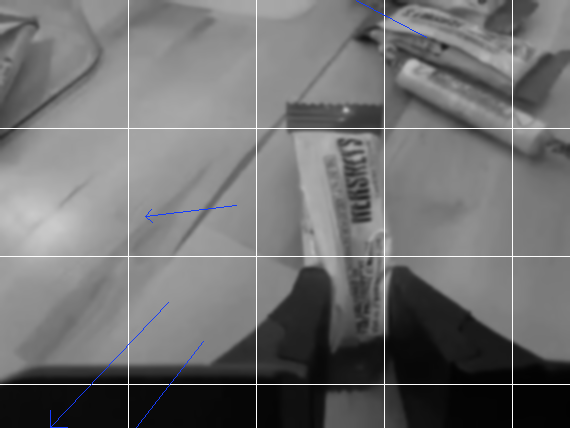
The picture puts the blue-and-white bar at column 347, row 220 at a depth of 106 millimeters.
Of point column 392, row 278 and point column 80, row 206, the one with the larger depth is point column 80, row 206.
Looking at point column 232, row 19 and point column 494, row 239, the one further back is point column 232, row 19.
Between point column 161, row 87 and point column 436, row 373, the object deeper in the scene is point column 161, row 87.
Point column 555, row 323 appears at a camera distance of 94 millimeters.
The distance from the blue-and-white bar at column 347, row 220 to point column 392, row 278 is 21 millimeters.
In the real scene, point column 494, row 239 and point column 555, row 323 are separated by 27 millimeters, point to point.
